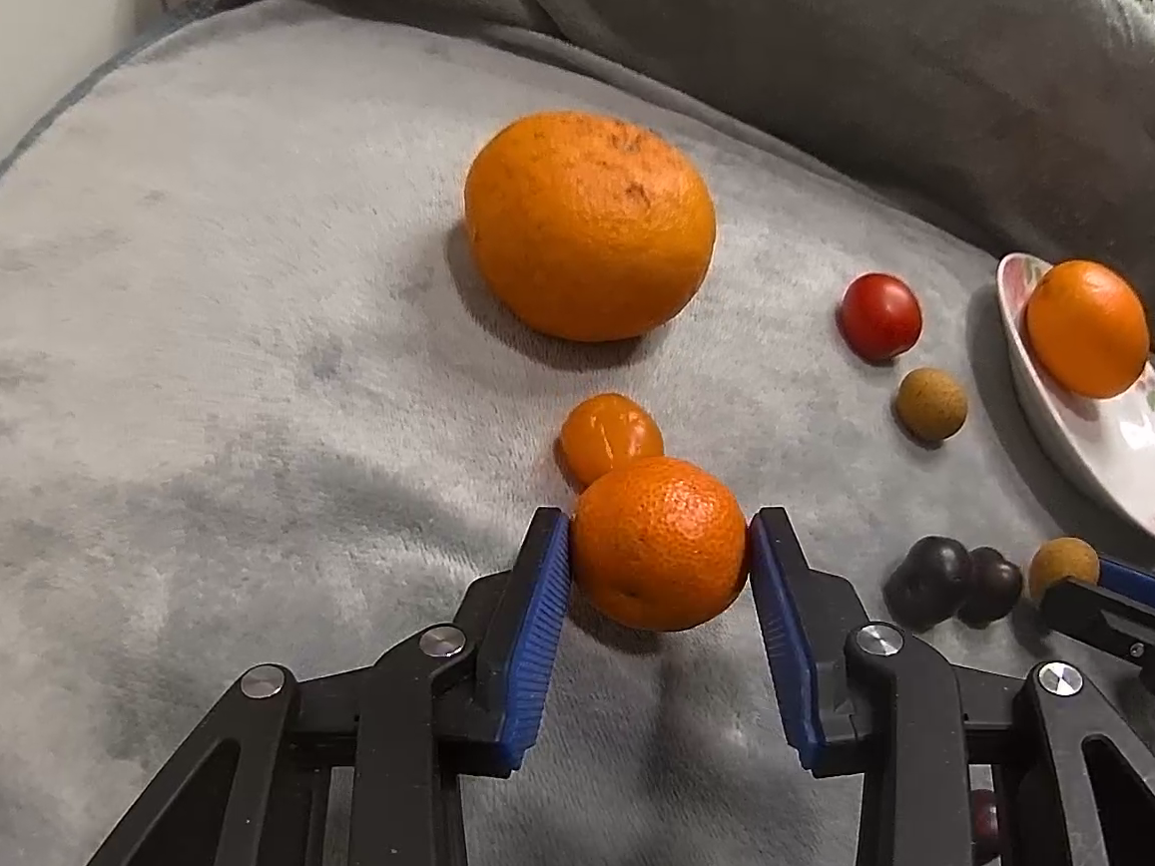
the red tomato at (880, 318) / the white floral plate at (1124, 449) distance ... 20.0 centimeters
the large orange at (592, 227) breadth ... 6.7 centimeters
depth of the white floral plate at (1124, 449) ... 27.3 centimeters
